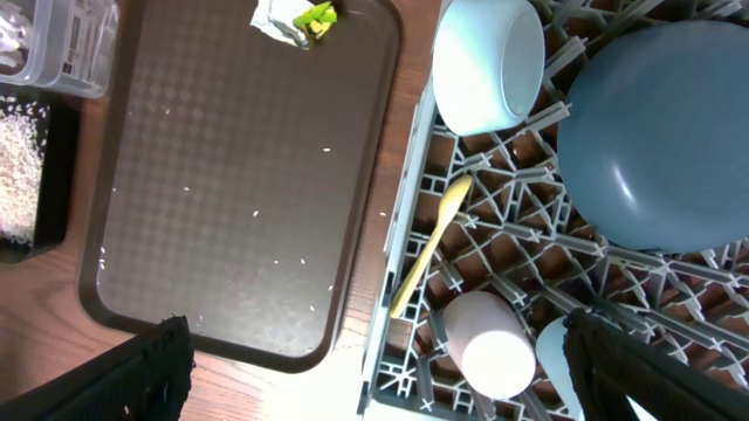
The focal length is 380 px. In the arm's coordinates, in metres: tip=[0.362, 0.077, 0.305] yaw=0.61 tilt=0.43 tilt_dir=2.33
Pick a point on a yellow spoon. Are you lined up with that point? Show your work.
Yellow spoon: pixel (453, 197)
Going straight down, the gripper lands at: (389, 251)
Offset right in the image ≈ 0.059 m
Offset up in the image ≈ 0.048 m
Image right, in the arm's axes = (cos(yaw), sin(yaw)) = (cos(0.61), sin(0.61)) = (0.820, 0.573)
Image up, in the arm's axes = (-sin(yaw), cos(yaw)) = (-0.573, 0.820)
Move = offset right × image right + offset up × image up = 0.059 × (0.820, 0.573) + 0.048 × (-0.573, 0.820) = (0.021, 0.073) m
New position = tip + move = (0.362, 0.077) + (0.021, 0.073) = (0.383, 0.150) m
Distance to move = √(0.021² + 0.073²) = 0.076 m
Lined up (within 0.02 m)? 0.076 ≥ 0.02, so no
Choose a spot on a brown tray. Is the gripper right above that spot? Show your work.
Brown tray: pixel (246, 121)
Going straight down, the gripper lands at: (389, 251)
Offset right in the image ≈ -0.159 m
Offset up in the image ≈ 0.131 m
Image right, in the arm's axes = (cos(yaw), sin(yaw)) = (cos(0.61), sin(0.61)) = (0.820, 0.573)
Image up, in the arm's axes = (-sin(yaw), cos(yaw)) = (-0.573, 0.820)
Move = offset right × image right + offset up × image up = -0.159 × (0.820, 0.573) + 0.131 × (-0.573, 0.820) = (-0.205, 0.016) m
New position = tip + move = (0.362, 0.077) + (-0.205, 0.016) = (0.157, 0.093) m
Distance to move = √((-0.205)² + 0.016²) = 0.206 m
Lined up (within 0.02 m)? 0.206 ≥ 0.02, so no
